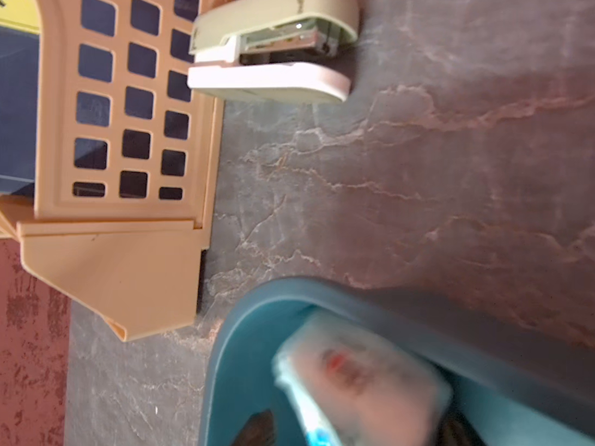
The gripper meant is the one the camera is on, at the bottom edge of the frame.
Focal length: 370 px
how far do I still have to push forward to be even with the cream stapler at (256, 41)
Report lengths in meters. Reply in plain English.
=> I'd say 0.124 metres.
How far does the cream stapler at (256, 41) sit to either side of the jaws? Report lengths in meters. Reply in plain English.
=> It's 0.045 metres left.
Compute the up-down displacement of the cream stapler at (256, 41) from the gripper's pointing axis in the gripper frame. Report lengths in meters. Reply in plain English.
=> Shift 0.083 metres up to line up.
